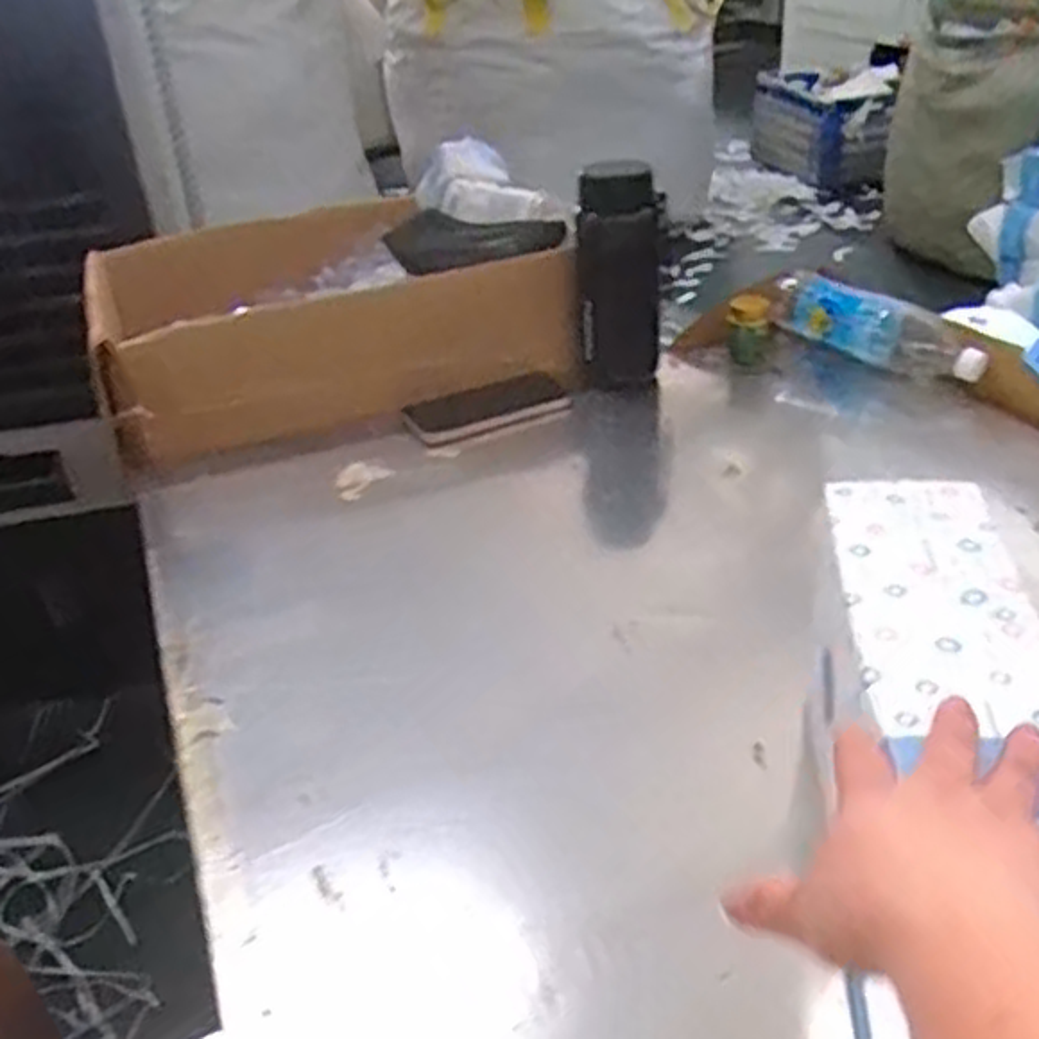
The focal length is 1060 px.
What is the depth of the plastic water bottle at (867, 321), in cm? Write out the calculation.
Edge pixels: (775, 298), (988, 365)
True span ≈ 22.3 cm
Apparent span = √((988 - 775)² + (365 - 298)²) = 223 px
Depth = focal length · true span / apparent span = 1060 · 22.3 / 223 = 106.0 cm
